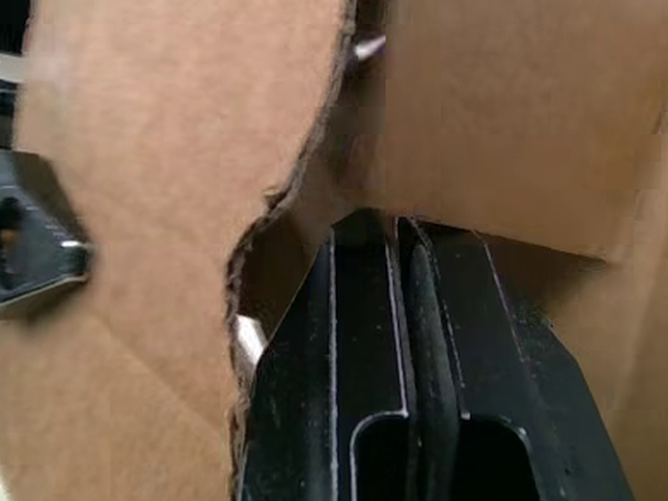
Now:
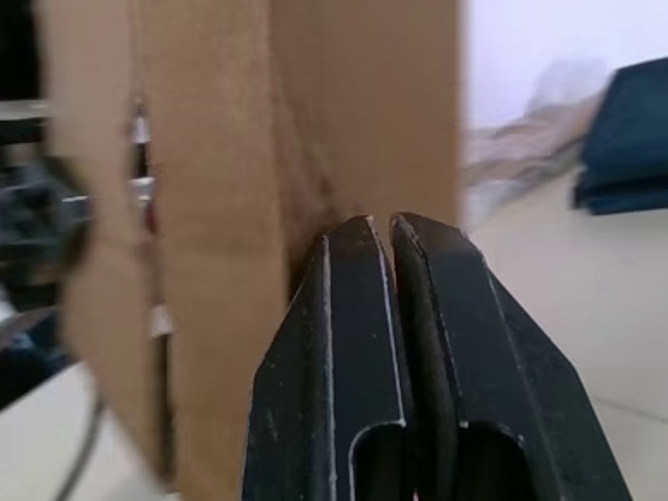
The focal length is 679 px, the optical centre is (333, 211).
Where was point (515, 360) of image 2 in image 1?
on the gripper
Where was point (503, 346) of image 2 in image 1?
on the gripper
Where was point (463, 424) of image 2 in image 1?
on the gripper
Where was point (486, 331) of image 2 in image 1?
on the gripper
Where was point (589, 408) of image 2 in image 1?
on the gripper
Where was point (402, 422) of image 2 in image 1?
on the gripper
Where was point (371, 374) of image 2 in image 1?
on the gripper
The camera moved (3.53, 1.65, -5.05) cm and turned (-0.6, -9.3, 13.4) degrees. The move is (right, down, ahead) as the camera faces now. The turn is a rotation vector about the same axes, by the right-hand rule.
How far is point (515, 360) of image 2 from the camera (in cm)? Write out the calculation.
In image 1: it moves with the camera, so can't triangulate
Depth ≈ 6.5 cm
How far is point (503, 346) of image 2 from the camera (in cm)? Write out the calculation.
In image 1: it moves with the camera, so can't triangulate
Depth ≈ 6.6 cm
